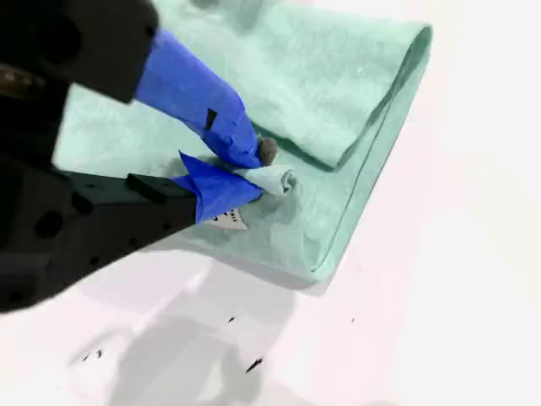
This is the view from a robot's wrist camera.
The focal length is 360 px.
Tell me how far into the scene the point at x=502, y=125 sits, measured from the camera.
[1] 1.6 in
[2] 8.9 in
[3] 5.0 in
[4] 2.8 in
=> 3
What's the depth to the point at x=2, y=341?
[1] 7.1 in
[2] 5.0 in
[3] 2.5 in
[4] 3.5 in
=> 1
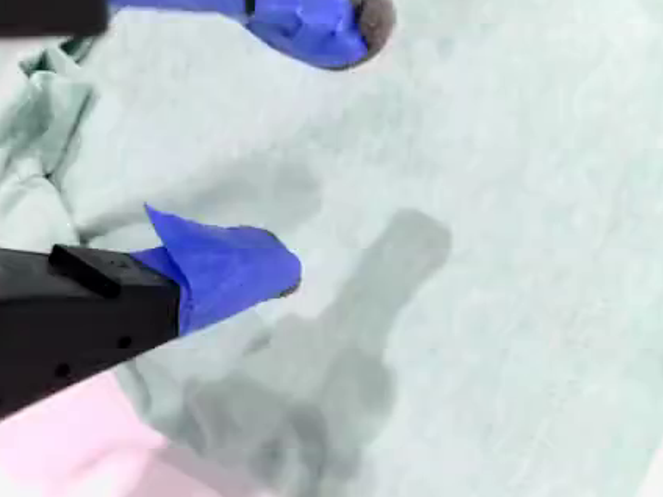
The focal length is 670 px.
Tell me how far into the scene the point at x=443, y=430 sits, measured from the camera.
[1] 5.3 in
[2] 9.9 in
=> 1
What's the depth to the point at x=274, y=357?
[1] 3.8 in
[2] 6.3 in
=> 2
